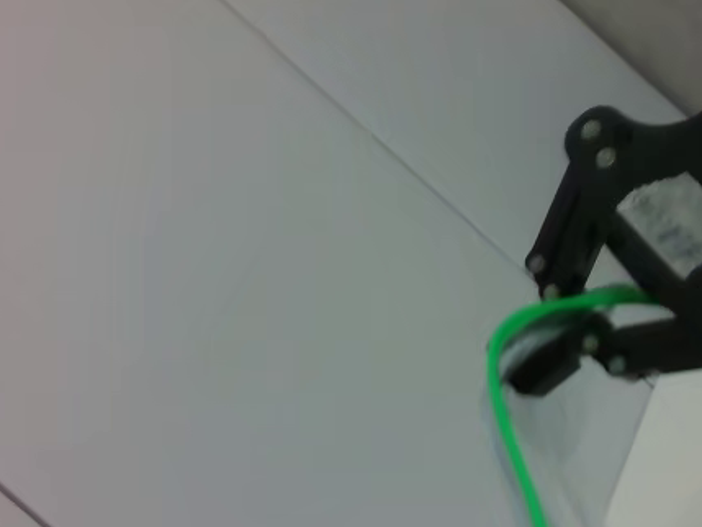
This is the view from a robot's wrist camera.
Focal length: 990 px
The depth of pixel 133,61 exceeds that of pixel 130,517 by 164 millimeters.
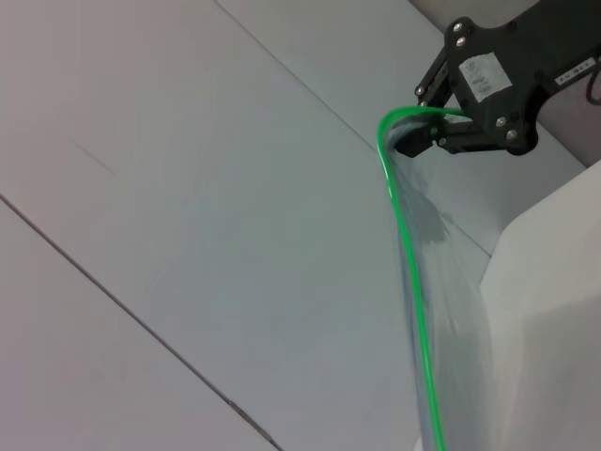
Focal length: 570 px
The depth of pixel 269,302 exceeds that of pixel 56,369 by 121 millimeters.
